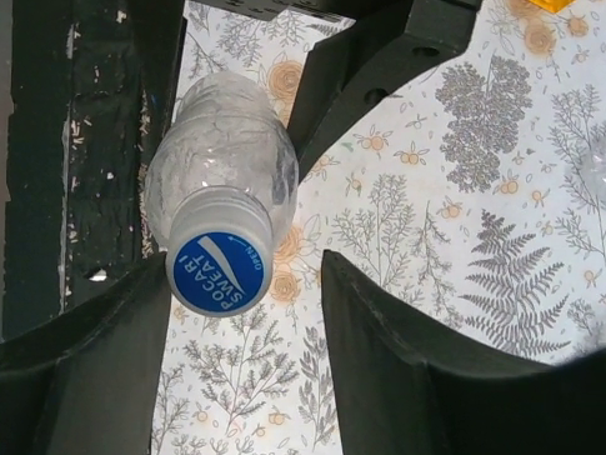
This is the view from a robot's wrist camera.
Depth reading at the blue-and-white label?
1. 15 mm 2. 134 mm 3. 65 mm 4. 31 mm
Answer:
2. 134 mm
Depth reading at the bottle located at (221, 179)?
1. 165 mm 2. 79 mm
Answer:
1. 165 mm
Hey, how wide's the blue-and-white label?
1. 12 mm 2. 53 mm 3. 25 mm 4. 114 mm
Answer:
3. 25 mm
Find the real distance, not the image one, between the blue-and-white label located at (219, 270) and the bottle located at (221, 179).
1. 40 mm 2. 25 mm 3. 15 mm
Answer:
1. 40 mm
